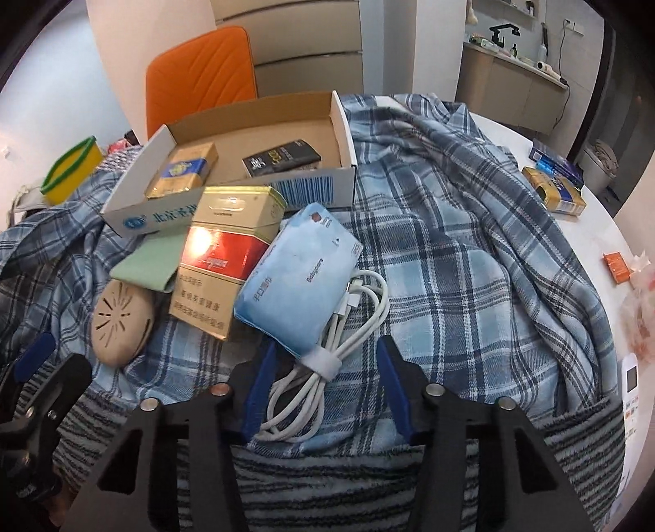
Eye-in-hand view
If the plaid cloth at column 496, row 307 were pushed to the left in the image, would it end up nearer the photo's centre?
yes
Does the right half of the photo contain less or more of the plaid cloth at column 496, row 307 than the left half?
more
